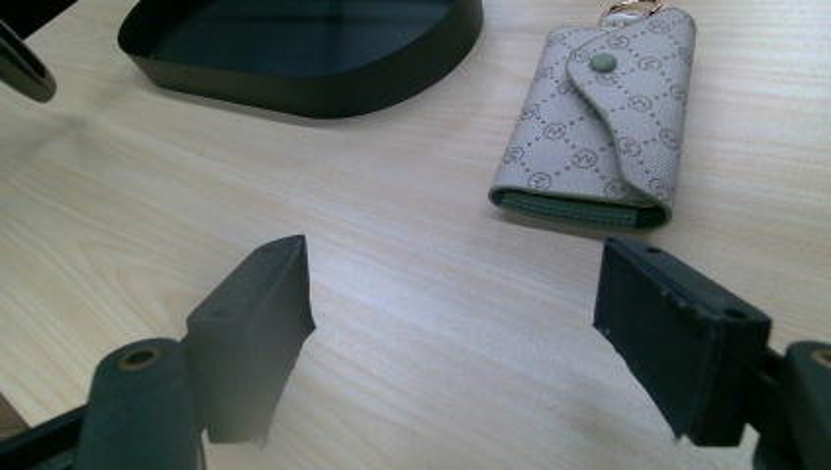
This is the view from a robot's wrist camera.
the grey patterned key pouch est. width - 60 mm
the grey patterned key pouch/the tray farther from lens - the tray
